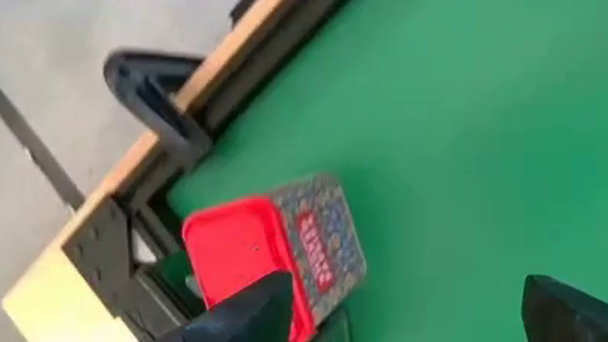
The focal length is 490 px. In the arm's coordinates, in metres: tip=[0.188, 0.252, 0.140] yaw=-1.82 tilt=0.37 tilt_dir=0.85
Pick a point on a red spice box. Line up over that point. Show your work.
Red spice box: pixel (282, 229)
Going straight down, the gripper lands at: (480, 195)
Error right in the picture: about -0.079 m
Error up in the picture: about -0.008 m
Picture right, in the arm's axes = (cos(yaw), sin(yaw)) = (cos(-1.82), sin(-1.82)) = (-0.247, -0.969)
Picture up, in the arm's axes = (-sin(yaw), cos(yaw)) = (0.969, -0.247)
Move = error right * picture right + error up * picture up = -0.079 * (-0.247, -0.969) + (-0.008) * (0.969, -0.247) = (0.012, 0.079) m
Goal = tip + move = (0.188, 0.252) + (0.012, 0.079) = (0.200, 0.331) m
Distance to move = sqrt(0.012^2 + 0.079^2) = 0.080 m
Already lined up (within 0.02 m)? 0.080 >= 0.02, so no
